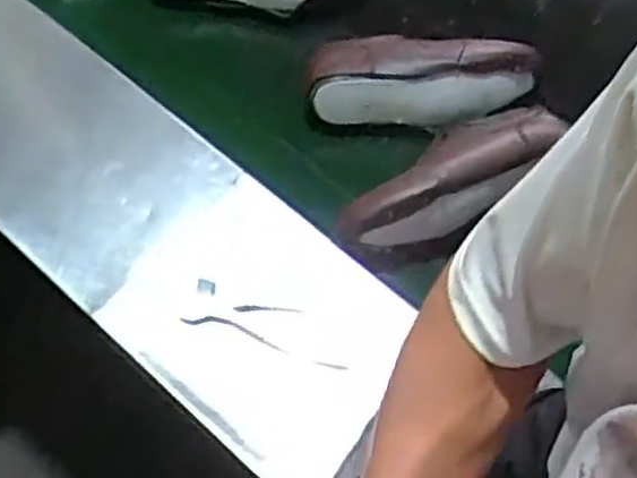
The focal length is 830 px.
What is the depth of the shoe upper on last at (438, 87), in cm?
97.3
